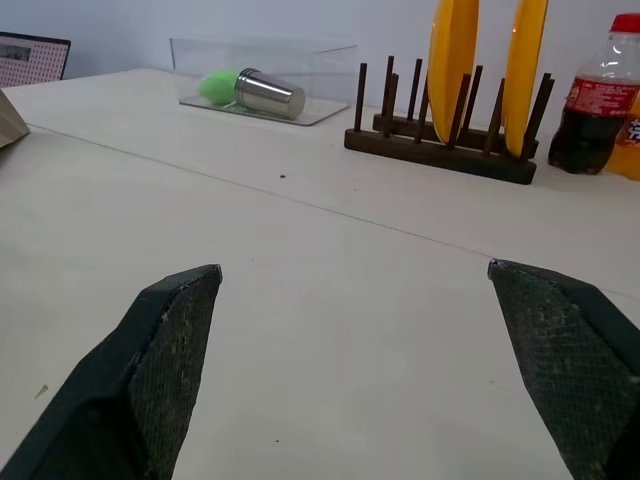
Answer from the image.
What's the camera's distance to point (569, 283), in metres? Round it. 0.08 metres
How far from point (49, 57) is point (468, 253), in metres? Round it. 1.00 metres
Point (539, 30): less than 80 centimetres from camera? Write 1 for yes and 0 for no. 1
